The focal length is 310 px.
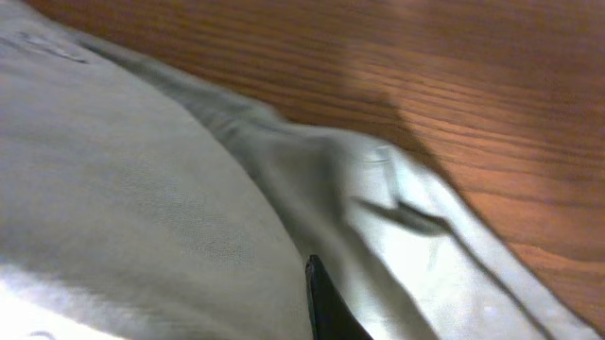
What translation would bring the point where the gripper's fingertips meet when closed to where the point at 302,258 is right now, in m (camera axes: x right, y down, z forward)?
(0.002, 0.026, 0.113)

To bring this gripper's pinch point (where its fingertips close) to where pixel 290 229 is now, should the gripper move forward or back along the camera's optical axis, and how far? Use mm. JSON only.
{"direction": "forward", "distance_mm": 112}

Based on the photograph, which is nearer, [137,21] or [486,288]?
[137,21]

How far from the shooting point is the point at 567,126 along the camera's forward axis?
0.199m

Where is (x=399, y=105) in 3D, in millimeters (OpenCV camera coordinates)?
(65, -41, 199)

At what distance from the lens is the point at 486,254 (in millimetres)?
211

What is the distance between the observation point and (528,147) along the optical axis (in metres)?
0.201

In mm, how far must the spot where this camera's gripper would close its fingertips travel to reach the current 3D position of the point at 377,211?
125

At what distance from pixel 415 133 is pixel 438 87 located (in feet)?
0.107

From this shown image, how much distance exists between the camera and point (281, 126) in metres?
0.200

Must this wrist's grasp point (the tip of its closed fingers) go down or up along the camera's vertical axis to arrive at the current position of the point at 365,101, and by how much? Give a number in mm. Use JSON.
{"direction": "up", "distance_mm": 78}

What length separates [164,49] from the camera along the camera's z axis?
196mm

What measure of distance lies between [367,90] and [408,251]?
114mm

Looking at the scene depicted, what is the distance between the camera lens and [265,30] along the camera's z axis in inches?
7.63

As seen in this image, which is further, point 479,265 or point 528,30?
point 479,265

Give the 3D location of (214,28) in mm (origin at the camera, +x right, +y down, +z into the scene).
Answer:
(-54, -89, 194)

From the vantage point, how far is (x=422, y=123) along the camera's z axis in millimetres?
200

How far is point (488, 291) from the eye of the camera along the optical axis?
0.705 feet

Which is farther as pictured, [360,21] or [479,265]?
[479,265]

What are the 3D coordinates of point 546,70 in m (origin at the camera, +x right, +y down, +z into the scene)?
(0.158, -0.063, 0.194)

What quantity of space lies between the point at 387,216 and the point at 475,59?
4.59 inches

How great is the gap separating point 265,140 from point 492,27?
0.529ft

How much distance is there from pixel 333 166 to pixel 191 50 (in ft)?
0.389

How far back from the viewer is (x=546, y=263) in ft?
0.692
